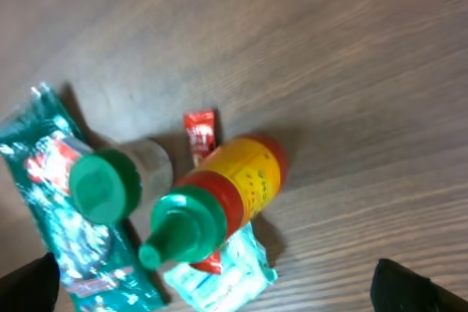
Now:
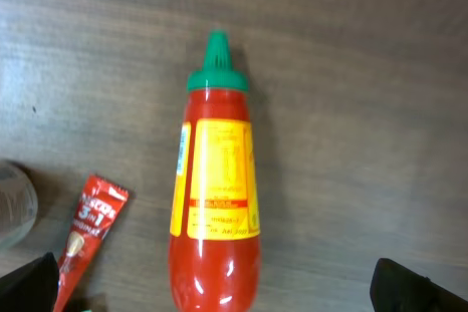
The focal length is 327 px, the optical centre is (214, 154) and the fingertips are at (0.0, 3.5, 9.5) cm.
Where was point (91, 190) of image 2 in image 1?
[190, 123]
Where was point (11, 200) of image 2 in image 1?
[144, 153]
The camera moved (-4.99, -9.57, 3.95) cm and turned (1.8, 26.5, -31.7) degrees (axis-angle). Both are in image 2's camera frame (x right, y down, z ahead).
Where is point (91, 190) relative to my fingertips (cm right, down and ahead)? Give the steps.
Same point in image 1: (190, 123)
Lens distortion: small
Without the rotation = (190, 123) rotated by (-1.8, -26.5, 31.7) degrees = (51, 75)
Parallax in y = 75 - 190 = -115 px
Pixels from centre = 75 - 154 = -79 px
Depth = (focal length * move down - pixels from centre * move ahead) / parallax = (327 * (-9.57) - (-79) * 3.95) / (-115) = (-3129.39 - (-312.05)) / (-115) = -2817.34 / (-115) = 24.5 cm
Right of the camera = (x - centre x) * depth / focal length = (91 - 214) * 24.5 / 327 = -9.2 cm
Down from the camera = (y - centre y) * depth / focal length = (190 - 154) * 24.5 / 327 = 2.7 cm
From the fingertips = (right, down, depth) - fingertips = (-9.2, 2.7, 24.5) - (0.0, 3.5, 9.5) = (-9.2, -0.8, 15.0) cm
Would closing now pinch that exact spot? no
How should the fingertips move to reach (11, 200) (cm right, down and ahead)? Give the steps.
Same point in image 1: (144, 153)
Lens distortion: small
Without the rotation = (144, 153) rotated by (-1.8, -26.5, 31.7) degrees = (-25, 71)
Parallax in y = 71 - 200 = -129 px
Pixels from centre = 71 - 154 = -83 px
Depth = (focal length * move down - pixels from centre * move ahead) / parallax = (327 * (-9.57) - (-83) * 3.95) / (-129) = (-3129.39 - (-327.85)) / (-129) = -2801.54 / (-129) = 21.7 cm
Right of the camera = (x - centre x) * depth / focal length = (11 - 214) * 21.7 / 327 = -13.5 cm
Down from the camera = (y - centre y) * depth / focal length = (200 - 154) * 21.7 / 327 = 3.1 cm
From the fingertips = (right, down, depth) - fingertips = (-13.5, 3.1, 21.7) - (0.0, 3.5, 9.5) = (-13.5, -0.4, 12.2) cm
Would closing now pinch that exact spot? no
